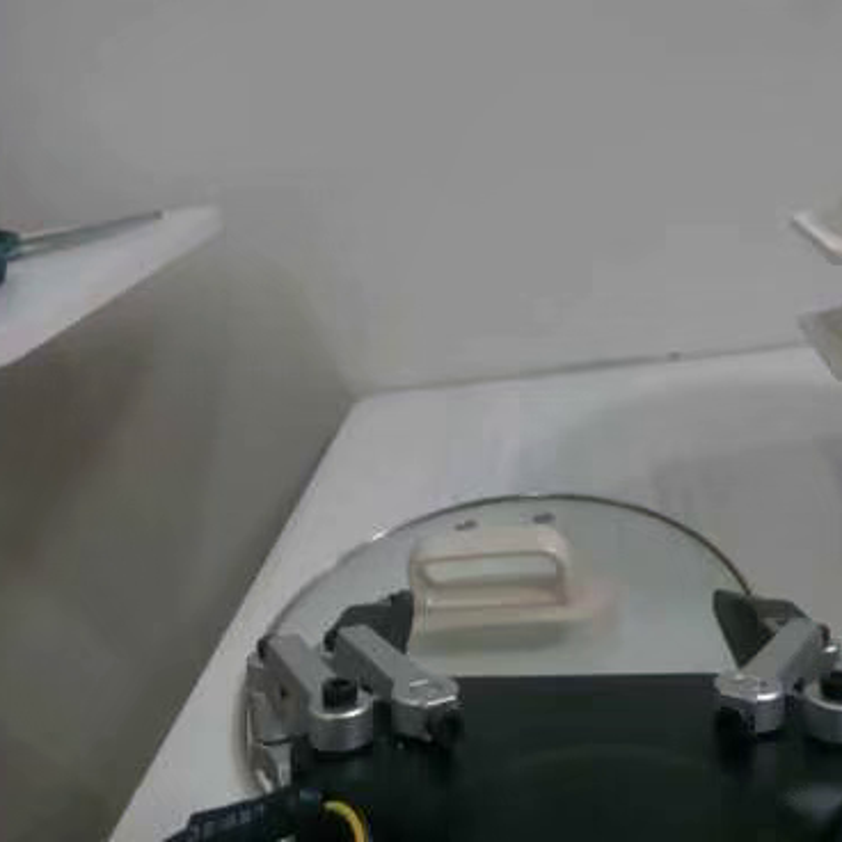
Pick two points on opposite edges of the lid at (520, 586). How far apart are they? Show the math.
Actual span ≈ 27.1 cm
Edge pixels: (307, 590), (743, 582)
Apparent span = √((743 − 307)² + (590 − 582)²) = 436 px
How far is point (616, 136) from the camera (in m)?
0.647
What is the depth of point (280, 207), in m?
0.678
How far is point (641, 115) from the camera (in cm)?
63.9
